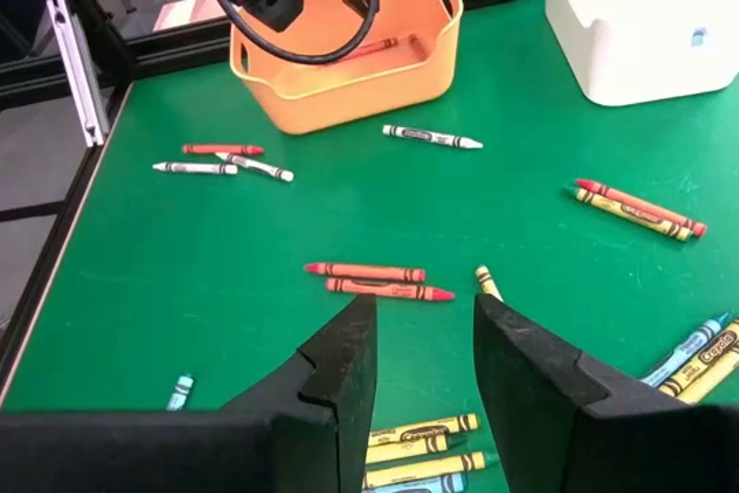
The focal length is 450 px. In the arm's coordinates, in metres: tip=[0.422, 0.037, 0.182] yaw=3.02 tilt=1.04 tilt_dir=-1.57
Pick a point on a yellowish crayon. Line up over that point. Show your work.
Yellowish crayon: at (465, 463)
Where the gripper would land: (473, 466)
Error right in the picture ≈ -0.004 m
Error up in the picture ≈ 0.002 m
Picture right, in the arm's axes = (cos(yaw), sin(yaw)) = (cos(3.02), sin(3.02)) = (-0.993, 0.121)
Picture up, in the arm's axes = (-sin(yaw), cos(yaw)) = (-0.121, -0.993)
Move = error right × picture right + error up × picture up = -0.004 × (-0.993, 0.121) + 0.002 × (-0.121, -0.993) = (0.004, -0.002) m
Goal = tip + move = (0.422, 0.037) + (0.004, -0.002) = (0.426, 0.035) m
Distance to move = √(0.004² + (-0.002)²) = 0.004 m
Lined up already (within 0.02 m)? 0.004 < 0.02, so yes
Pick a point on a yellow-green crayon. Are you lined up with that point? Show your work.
Yellow-green crayon: at (638, 217)
Where the gripper would land: (473, 466)
Error right in the picture ≈ 0.132 m
Error up in the picture ≈ 0.154 m
Picture right, in the arm's axes = (cos(yaw), sin(yaw)) = (cos(3.02), sin(3.02)) = (-0.993, 0.121)
Picture up, in the arm's axes = (-sin(yaw), cos(yaw)) = (-0.121, -0.993)
Move = error right × picture right + error up × picture up = 0.132 × (-0.993, 0.121) + 0.154 × (-0.121, -0.993) = (-0.150, -0.137) m
Goal = tip + move = (0.422, 0.037) + (-0.150, -0.137) = (0.272, -0.100) m
Distance to move = √((-0.150)² + (-0.137)²) = 0.203 m
Lined up (within 0.02 m)? 0.203 ≥ 0.02, so no
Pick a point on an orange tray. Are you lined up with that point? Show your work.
Orange tray: at (396, 73)
Where the gripper would land: (473, 466)
Error right in the picture ≈ -0.031 m
Error up in the picture ≈ 0.300 m
Picture right, in the arm's axes = (cos(yaw), sin(yaw)) = (cos(3.02), sin(3.02)) = (-0.993, 0.121)
Picture up, in the arm's axes = (-sin(yaw), cos(yaw)) = (-0.121, -0.993)
Move = error right × picture right + error up × picture up = -0.031 × (-0.993, 0.121) + 0.300 × (-0.121, -0.993) = (-0.006, -0.302) m
Goal = tip + move = (0.422, 0.037) + (-0.006, -0.302) = (0.416, -0.265) m
Distance to move = √((-0.006)² + (-0.302)²) = 0.302 m
Lined up (within 0.02 m)? 0.302 ≥ 0.02, so no
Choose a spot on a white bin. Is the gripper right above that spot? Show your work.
White bin: at (654, 49)
Where the gripper would land: (473, 466)
Error right in the picture ≈ 0.170 m
Error up in the picture ≈ 0.272 m
Picture right, in the arm's axes = (cos(yaw), sin(yaw)) = (cos(3.02), sin(3.02)) = (-0.993, 0.121)
Picture up, in the arm's axes = (-sin(yaw), cos(yaw)) = (-0.121, -0.993)
Move = error right × picture right + error up × picture up = 0.170 × (-0.993, 0.121) + 0.272 × (-0.121, -0.993) = (-0.202, -0.250) m
Goal = tip + move = (0.422, 0.037) + (-0.202, -0.250) = (0.220, -0.213) m
Distance to move = √((-0.202)² + (-0.250)²) = 0.321 m
Lined up (within 0.02 m)? 0.321 ≥ 0.02, so no
